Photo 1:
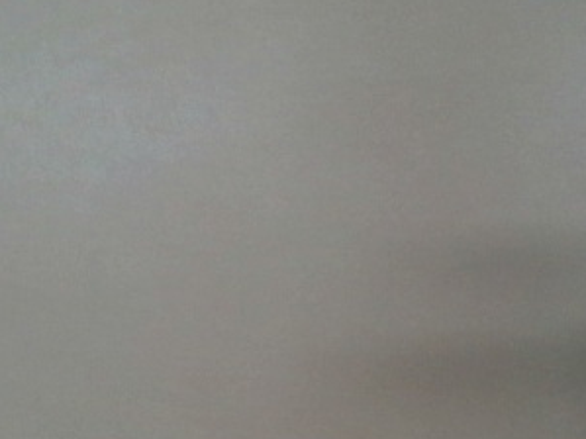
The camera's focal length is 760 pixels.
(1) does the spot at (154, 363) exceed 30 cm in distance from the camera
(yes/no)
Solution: Yes
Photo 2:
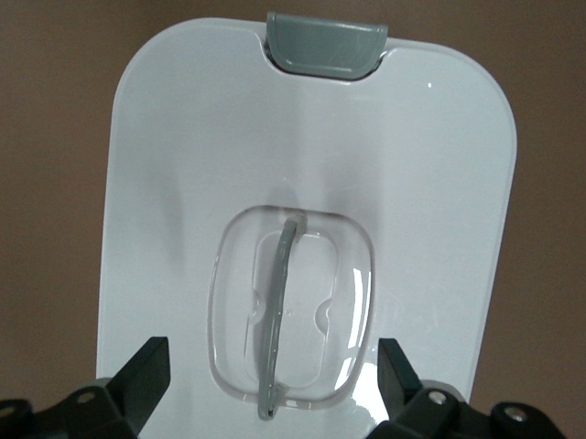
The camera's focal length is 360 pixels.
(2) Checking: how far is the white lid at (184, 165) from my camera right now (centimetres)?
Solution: 20.5 cm
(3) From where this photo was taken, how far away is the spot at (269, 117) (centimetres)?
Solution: 19.9 cm
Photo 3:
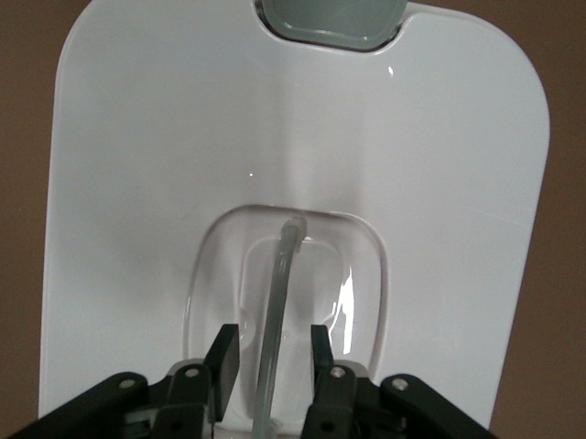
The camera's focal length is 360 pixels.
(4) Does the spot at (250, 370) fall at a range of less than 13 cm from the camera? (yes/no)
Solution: No
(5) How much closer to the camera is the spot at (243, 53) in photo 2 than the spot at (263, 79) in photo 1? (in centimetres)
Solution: 42.8 cm
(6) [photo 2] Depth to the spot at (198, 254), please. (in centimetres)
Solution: 21.2 cm
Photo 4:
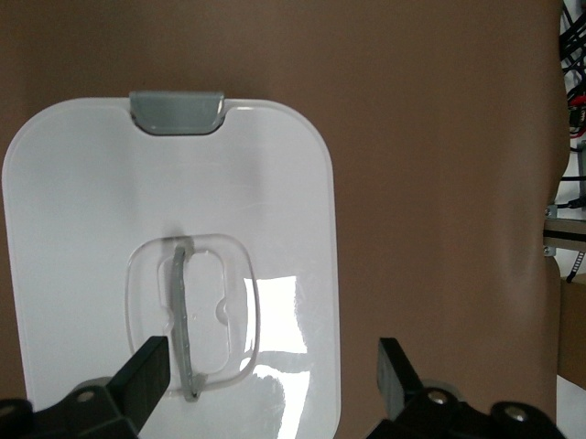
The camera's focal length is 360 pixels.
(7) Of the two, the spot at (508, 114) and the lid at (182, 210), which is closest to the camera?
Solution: The lid at (182, 210)
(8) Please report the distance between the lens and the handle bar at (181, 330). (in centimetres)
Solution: 27.1 cm
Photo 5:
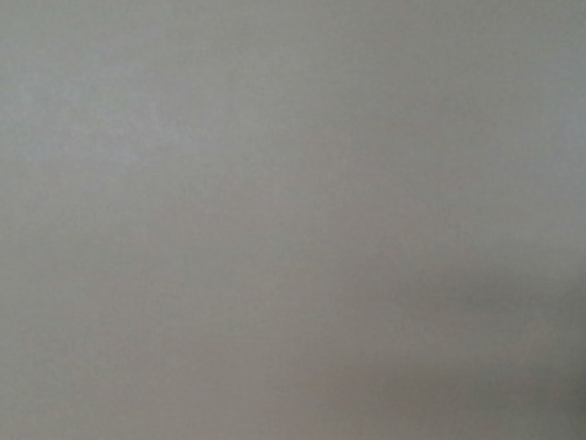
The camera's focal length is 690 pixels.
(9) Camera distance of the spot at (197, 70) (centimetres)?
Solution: 66.0 cm
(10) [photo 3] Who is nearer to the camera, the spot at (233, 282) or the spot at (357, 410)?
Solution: The spot at (357, 410)
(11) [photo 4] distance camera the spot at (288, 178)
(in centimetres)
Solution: 28.2 cm
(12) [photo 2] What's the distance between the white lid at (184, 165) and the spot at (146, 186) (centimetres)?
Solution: 2.6 cm
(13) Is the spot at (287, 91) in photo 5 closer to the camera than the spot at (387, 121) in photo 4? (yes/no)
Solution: No
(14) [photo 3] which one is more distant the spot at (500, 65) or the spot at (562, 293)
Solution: The spot at (562, 293)
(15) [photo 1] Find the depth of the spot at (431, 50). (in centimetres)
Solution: 61.7 cm
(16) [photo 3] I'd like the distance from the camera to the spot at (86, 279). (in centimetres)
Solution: 16.8 cm
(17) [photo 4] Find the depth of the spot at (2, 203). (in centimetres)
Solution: 26.8 cm
